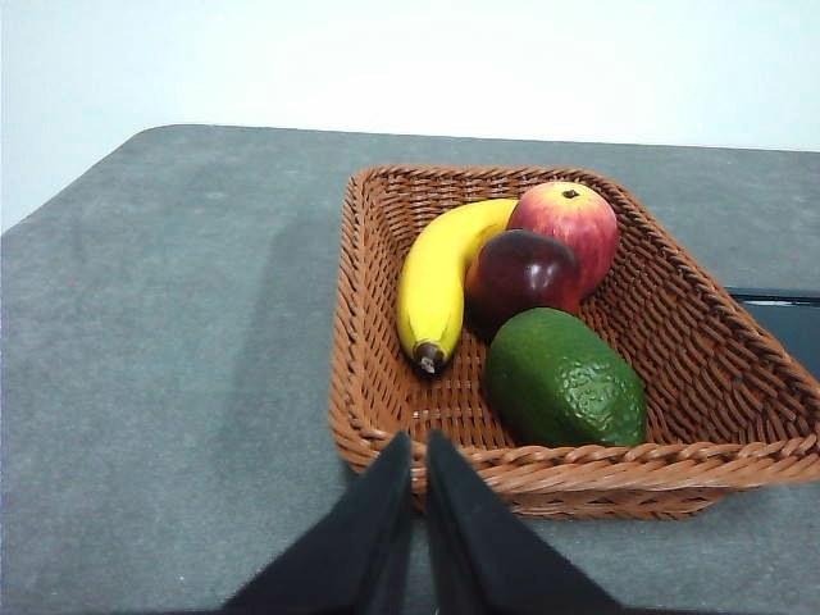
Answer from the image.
> Does the maroon fruit @ (523, 273) need to move down or up in the image so that it reaches the wicker basket @ (719, 383)?
Down
> Is the maroon fruit @ (523, 273) located right or left of the gripper in the camera view?
Right
> Which way should the gripper move sideways to line up with the wicker basket @ (719, 383), left or right?
Right
> To put the wicker basket @ (719, 383) at the banana @ (437, 276), which way in the frame must it move? Answer with up or down.
Up
> In the wrist camera image, does the banana @ (437, 276) need to be moved right or left to be at the wicker basket @ (719, 383)?
Right
